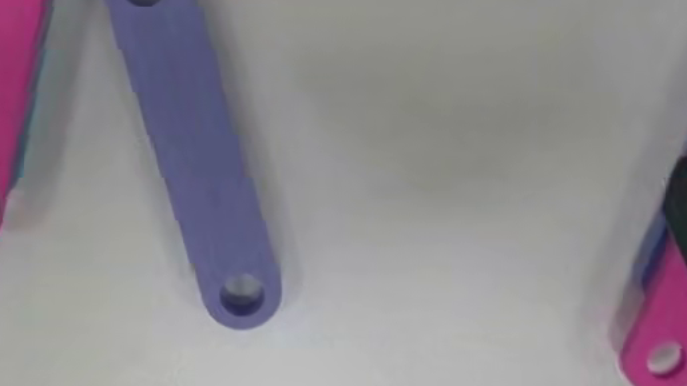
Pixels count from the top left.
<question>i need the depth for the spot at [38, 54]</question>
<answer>The depth is 17.2 cm.</answer>
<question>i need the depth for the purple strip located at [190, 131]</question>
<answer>The depth is 18.4 cm.</answer>
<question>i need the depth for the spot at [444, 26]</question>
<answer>The depth is 19.0 cm.</answer>
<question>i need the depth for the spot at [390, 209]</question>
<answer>The depth is 19.9 cm.</answer>
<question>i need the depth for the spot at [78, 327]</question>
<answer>The depth is 19.7 cm.</answer>
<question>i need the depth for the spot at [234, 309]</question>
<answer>The depth is 19.7 cm.</answer>
